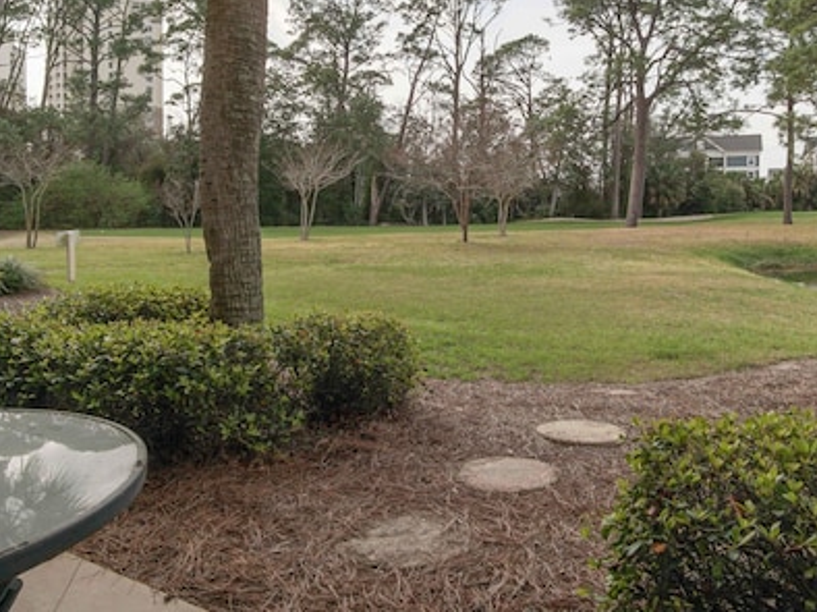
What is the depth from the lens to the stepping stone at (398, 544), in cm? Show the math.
Edges: (347, 551), (467, 527)
True size parallel to the image plane ≈ 39.2 cm
Apparent size = sqrt((467 - 347)^2 + (551 - 527)^2) = 122 px
Focal length ≈ 650 px
Depth = focal length * true size / apparent size = 650 * 39.2 / 122 = 208.9 cm
